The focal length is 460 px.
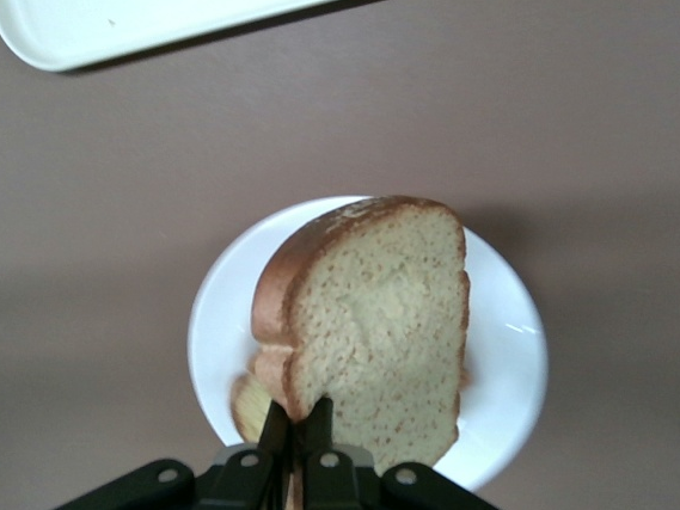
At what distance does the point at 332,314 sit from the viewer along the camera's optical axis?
0.470 ft

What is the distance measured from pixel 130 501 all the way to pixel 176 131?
253 mm

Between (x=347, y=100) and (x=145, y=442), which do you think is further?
(x=145, y=442)

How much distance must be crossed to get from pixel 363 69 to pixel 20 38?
224 mm

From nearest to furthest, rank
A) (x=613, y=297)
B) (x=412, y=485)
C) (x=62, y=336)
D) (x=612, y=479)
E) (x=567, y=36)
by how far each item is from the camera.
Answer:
(x=412, y=485)
(x=567, y=36)
(x=613, y=297)
(x=612, y=479)
(x=62, y=336)

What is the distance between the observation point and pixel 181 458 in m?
0.370

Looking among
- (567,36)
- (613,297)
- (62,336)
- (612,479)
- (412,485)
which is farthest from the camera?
(62,336)

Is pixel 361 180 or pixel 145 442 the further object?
pixel 145 442

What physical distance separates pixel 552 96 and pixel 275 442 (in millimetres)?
250

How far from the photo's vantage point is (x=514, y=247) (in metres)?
0.299

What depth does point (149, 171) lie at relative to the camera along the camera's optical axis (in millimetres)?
313

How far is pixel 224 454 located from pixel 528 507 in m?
0.314

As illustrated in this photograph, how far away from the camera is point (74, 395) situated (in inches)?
14.50

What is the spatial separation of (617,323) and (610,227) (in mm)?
65

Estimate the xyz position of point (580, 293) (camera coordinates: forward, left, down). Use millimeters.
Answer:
(301, -156, 25)

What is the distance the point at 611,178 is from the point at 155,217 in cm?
29.7

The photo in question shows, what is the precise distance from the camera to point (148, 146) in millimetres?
308

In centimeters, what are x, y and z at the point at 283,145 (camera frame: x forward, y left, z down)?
(29.8, 3.6, -7.1)

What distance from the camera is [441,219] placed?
0.574 ft

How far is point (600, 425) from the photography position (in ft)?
1.060

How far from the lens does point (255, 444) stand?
0.127m

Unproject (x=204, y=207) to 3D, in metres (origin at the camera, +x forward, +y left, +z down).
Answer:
(0.315, 0.092, -0.033)

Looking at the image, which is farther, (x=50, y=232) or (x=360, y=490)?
(x=50, y=232)
